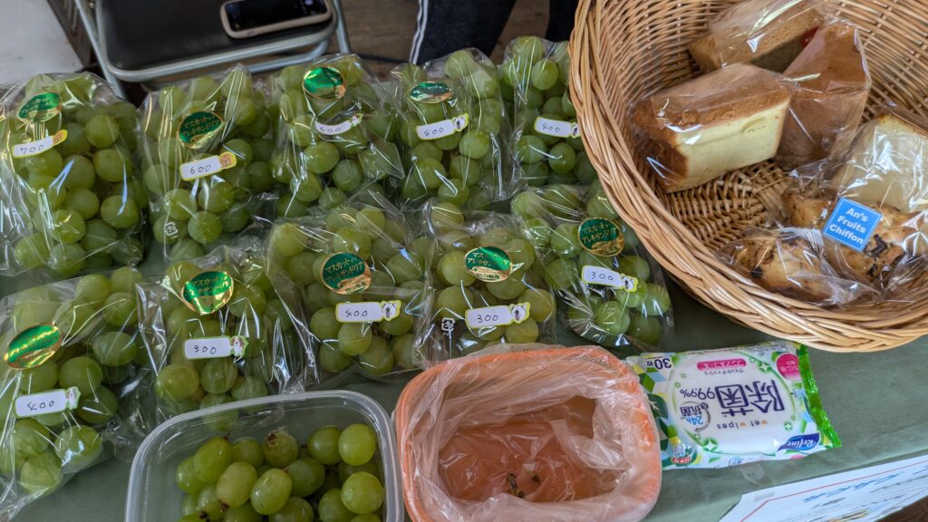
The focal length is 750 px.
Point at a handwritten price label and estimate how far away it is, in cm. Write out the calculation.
Position in the image: (497, 315)
Edge pixels: (464, 320), (528, 311)
Size in the image = sqrt((528 - 464)^2 + (320 - 311)^2) = 65 px
Actual size ≈ 5.5 cm
Distance from the camera = focal length * actual size / size in the image = 750 * 5.5 / 65 = 63.5 cm
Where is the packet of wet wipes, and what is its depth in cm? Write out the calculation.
Position in the image: (734, 404)
Edge pixels: (649, 397), (825, 413)
Size in the image = sqrt((825 - 649)^2 + (413 - 397)^2) = 177 px
Actual size ≈ 15.1 cm
Distance from the camera = focal length * actual size / size in the image = 750 * 15.1 / 177 = 64.0 cm
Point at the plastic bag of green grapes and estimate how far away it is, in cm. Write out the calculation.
Position in the image: (205, 160)
Edge pixels: (190, 257), (218, 77)
Size in the image = sqrt((218 - 190)^2 + (257 - 77)^2) = 182 px
Actual size ≈ 17.2 cm
Distance from the camera = focal length * actual size / size in the image = 750 * 17.2 / 182 = 70.9 cm
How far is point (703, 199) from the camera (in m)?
0.765
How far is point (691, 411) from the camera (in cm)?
63.1
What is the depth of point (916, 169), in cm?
68.8
